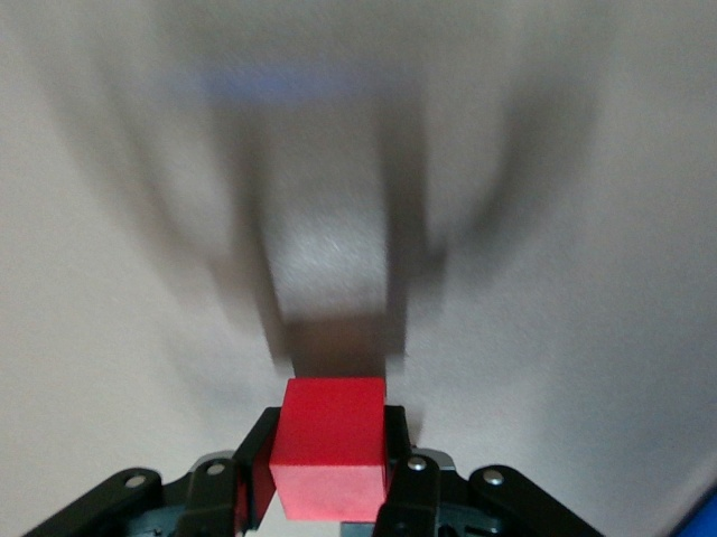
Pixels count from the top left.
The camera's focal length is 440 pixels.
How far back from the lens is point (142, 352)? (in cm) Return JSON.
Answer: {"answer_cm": 16.5}
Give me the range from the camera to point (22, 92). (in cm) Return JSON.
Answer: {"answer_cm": 10.9}
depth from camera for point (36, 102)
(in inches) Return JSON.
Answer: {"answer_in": 4.4}
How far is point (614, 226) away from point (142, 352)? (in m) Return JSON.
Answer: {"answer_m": 0.173}
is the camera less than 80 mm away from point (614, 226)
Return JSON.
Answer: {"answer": false}
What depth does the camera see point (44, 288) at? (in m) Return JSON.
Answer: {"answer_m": 0.146}
